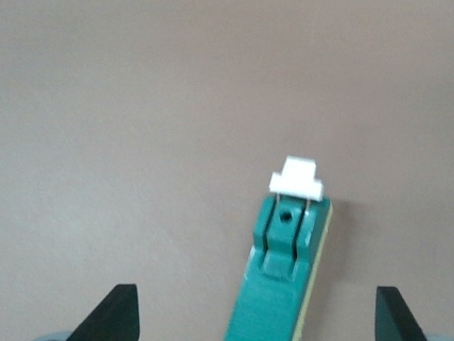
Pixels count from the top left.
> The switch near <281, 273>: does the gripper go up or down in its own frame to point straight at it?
Down
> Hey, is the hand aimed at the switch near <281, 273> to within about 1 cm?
No
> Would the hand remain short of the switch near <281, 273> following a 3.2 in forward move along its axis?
Yes
